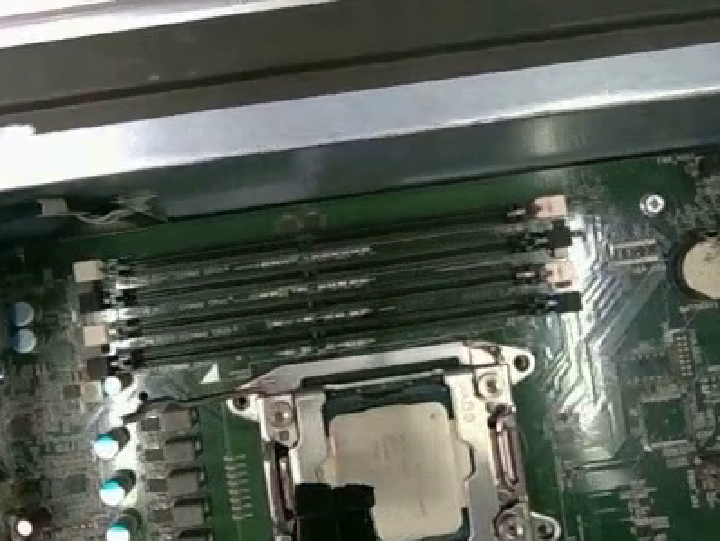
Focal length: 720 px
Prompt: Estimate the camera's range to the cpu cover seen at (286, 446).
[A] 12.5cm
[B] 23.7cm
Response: [B] 23.7cm

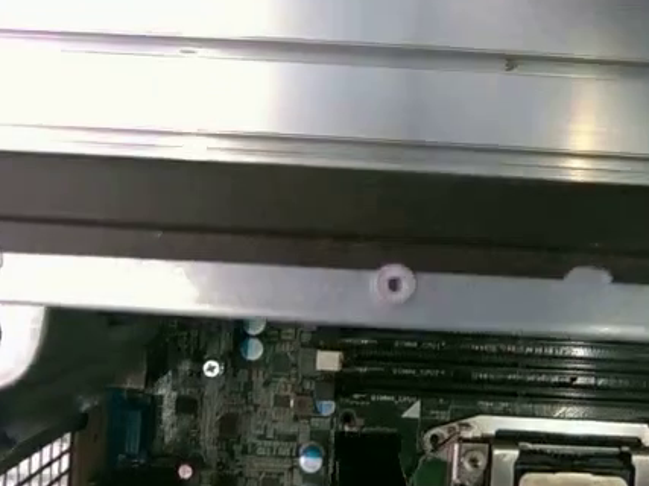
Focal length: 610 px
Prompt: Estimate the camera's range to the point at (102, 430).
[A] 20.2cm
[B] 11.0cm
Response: [A] 20.2cm

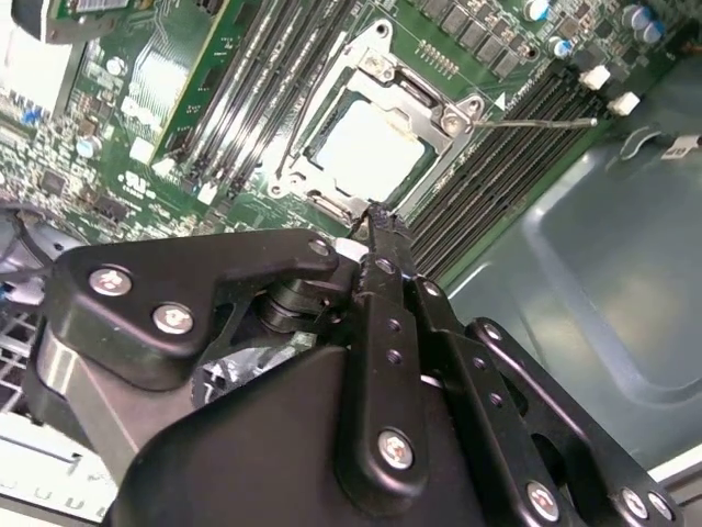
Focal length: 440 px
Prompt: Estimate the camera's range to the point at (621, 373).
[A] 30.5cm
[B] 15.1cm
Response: [B] 15.1cm

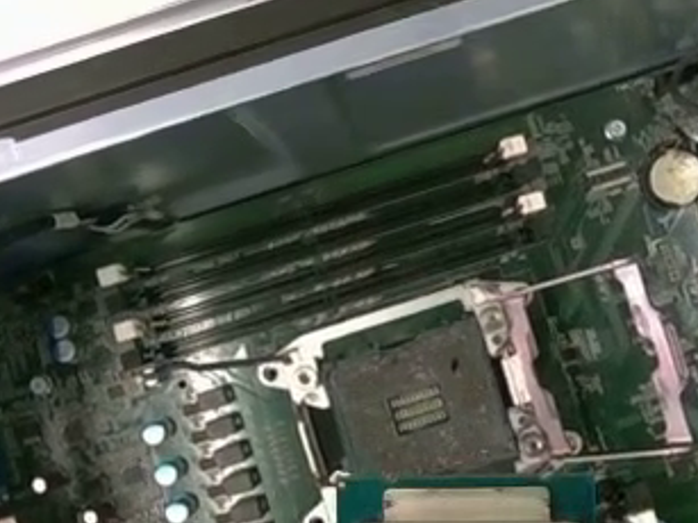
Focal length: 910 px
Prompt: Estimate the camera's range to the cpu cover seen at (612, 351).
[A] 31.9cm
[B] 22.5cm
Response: [A] 31.9cm

